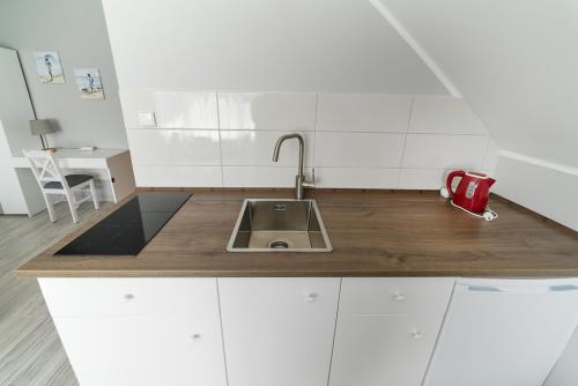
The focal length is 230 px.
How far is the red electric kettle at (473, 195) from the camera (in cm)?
114.2
